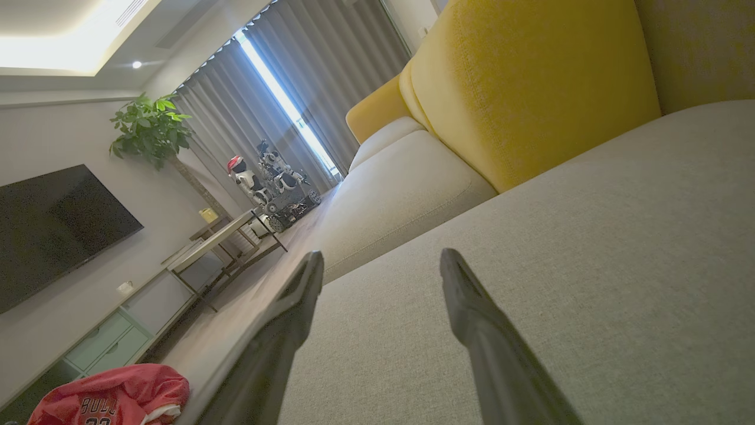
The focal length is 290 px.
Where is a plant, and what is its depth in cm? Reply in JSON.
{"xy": [156, 133], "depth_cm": 307.7}
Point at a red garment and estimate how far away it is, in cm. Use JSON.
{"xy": [116, 396], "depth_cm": 42.4}
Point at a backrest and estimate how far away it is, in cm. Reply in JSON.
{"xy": [533, 84], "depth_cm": 49.2}
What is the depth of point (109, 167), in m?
2.762
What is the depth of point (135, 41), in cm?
289.2
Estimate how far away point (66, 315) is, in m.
1.931
